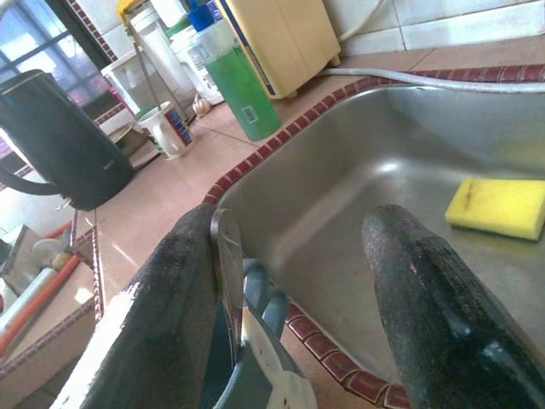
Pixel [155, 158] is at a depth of 30in.
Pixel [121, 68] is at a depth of 31in.
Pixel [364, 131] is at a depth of 21in.
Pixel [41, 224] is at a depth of 40in.
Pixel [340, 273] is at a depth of 19in.
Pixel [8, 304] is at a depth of 27in.
